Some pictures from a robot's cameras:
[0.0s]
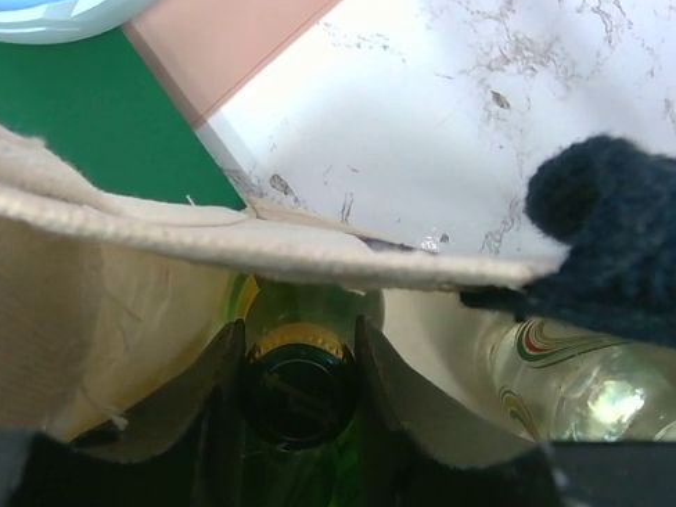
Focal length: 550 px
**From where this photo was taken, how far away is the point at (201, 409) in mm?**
Roughly 80 millimeters from the viewpoint.

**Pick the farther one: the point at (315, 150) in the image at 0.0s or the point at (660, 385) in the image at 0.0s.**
The point at (315, 150) in the image at 0.0s is deeper.

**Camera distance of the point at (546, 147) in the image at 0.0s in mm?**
Maybe 305 millimeters.

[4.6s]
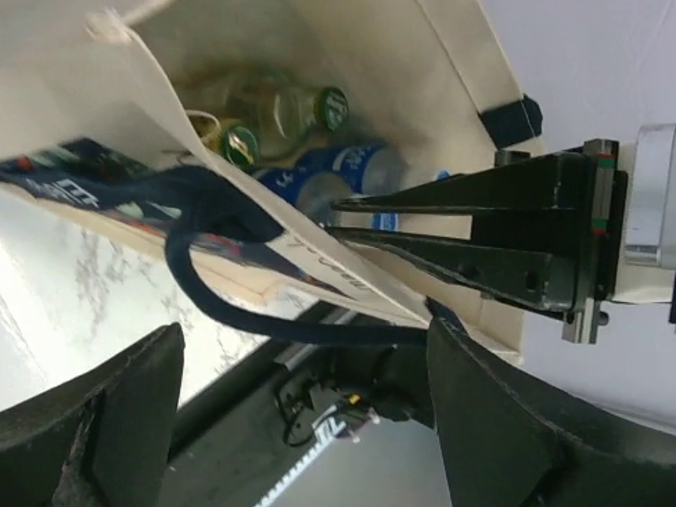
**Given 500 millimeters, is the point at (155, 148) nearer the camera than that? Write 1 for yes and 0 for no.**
1

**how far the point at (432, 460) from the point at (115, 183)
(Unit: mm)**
About 732 millimeters.

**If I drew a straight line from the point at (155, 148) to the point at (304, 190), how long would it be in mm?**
Just about 144 millimeters.

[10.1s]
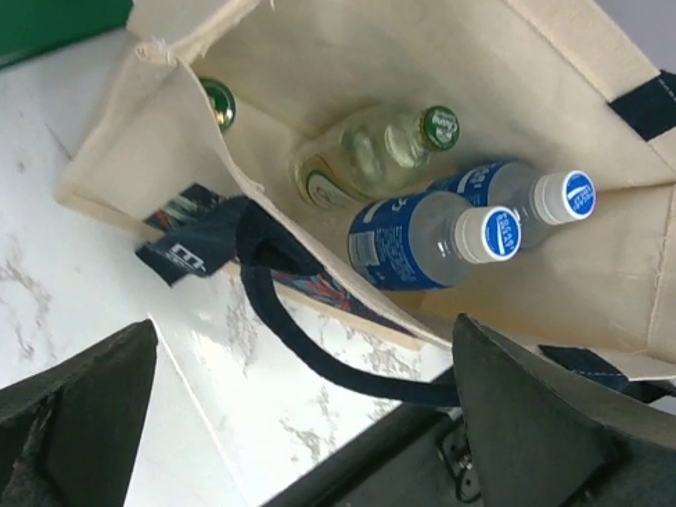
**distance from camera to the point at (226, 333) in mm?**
Roughly 431 millimeters from the viewpoint.

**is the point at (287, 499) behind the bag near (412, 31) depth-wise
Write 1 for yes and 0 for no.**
1

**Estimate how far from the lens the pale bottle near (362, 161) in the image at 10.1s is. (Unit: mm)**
Approximately 369 millimeters.

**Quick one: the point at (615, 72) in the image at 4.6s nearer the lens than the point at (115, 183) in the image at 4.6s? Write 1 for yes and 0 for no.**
0

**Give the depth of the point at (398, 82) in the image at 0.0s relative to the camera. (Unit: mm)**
Somewhere near 300 millimeters.

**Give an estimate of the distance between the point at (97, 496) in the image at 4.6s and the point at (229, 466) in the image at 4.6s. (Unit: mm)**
That's roughly 463 millimeters.

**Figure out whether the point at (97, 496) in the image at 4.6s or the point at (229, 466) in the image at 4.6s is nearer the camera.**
Closer: the point at (97, 496) in the image at 4.6s

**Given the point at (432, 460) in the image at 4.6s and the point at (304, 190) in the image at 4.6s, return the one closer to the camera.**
It looks like the point at (304, 190) in the image at 4.6s is nearer.

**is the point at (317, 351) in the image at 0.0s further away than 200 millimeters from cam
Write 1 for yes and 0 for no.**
0

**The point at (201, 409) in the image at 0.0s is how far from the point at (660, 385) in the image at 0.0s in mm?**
172 millimeters

